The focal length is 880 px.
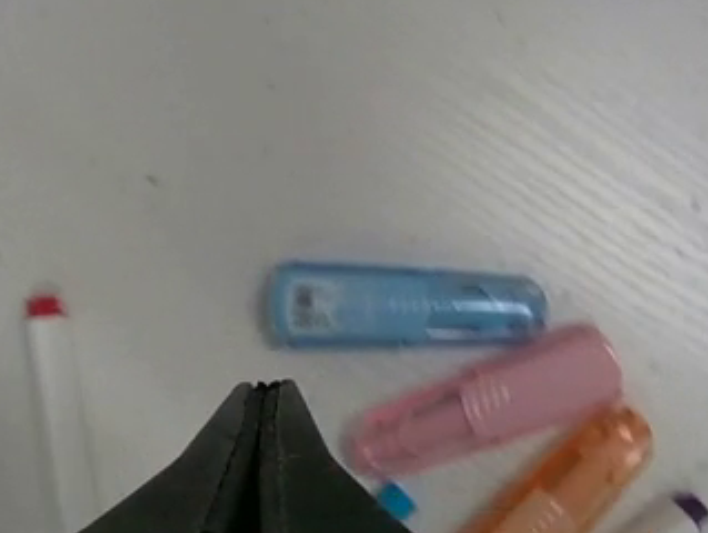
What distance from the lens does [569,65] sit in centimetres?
28.9

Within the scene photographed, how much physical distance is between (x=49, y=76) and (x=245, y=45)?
0.211ft

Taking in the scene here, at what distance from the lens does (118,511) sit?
0.293 feet

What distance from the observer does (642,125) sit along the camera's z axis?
288mm

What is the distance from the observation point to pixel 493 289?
0.272 metres

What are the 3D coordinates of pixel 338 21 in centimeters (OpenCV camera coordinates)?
(-0.5, -7.9, 28.6)

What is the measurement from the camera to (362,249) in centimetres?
28.1

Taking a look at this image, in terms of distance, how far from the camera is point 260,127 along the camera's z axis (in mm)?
282

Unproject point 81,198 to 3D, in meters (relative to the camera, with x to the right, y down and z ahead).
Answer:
(-0.088, -0.022, 0.278)

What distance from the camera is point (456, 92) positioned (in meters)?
0.286

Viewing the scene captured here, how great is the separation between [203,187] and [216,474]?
190mm

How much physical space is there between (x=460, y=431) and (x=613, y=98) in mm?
118

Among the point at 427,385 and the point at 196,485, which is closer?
the point at 196,485

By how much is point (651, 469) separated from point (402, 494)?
7.9 centimetres

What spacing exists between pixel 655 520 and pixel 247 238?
0.507ft

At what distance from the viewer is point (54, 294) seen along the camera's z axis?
27.5 centimetres

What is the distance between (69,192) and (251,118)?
2.49 inches

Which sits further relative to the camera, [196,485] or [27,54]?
[27,54]

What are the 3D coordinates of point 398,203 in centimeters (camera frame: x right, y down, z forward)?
(1.4, -2.0, 28.3)

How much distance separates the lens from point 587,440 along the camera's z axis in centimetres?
27.3
